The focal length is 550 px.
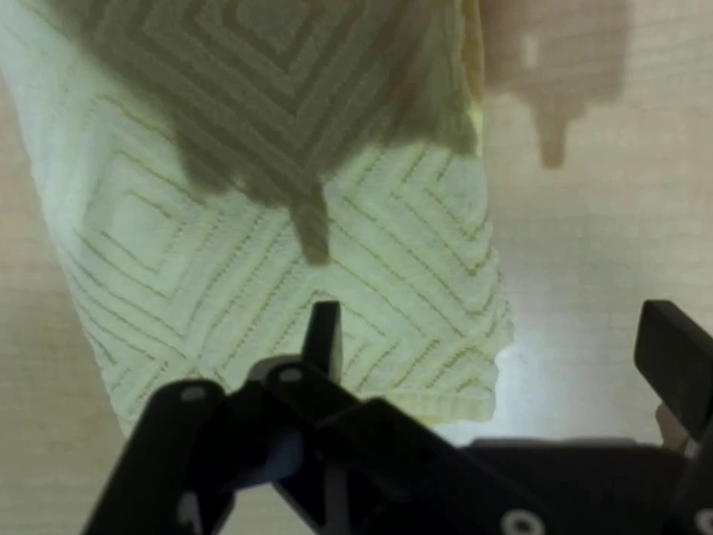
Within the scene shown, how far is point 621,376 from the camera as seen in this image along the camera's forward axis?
237 millimetres

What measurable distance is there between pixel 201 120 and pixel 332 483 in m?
0.125

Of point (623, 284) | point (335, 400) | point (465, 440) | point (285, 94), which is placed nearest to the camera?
point (335, 400)

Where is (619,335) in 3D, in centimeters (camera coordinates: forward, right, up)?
(23.2, 11.3, -3.0)

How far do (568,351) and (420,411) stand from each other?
2.82 inches

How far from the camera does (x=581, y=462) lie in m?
0.090

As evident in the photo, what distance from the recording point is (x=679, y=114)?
0.666ft

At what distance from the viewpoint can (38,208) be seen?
0.763 feet

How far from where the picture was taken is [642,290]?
8.85 inches

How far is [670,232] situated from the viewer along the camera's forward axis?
0.711 ft

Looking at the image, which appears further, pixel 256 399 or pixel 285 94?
pixel 285 94

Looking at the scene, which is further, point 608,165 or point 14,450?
point 14,450

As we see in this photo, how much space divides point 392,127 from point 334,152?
0.067ft

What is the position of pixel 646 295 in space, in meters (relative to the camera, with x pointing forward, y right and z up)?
(0.226, 0.122, -0.012)

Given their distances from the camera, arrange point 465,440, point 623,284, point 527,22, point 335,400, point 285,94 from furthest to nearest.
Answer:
point 465,440
point 623,284
point 527,22
point 285,94
point 335,400

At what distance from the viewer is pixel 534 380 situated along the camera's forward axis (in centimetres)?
24.1

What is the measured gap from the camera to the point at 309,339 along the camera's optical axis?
0.135 m

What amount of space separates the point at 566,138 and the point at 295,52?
0.355 feet

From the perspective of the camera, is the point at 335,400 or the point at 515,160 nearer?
the point at 335,400

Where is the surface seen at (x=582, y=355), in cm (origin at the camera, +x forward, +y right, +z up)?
(23.6, 9.9, -3.8)

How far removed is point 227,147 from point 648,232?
0.544ft

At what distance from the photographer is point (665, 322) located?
0.140m

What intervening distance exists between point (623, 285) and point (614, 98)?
0.249 feet
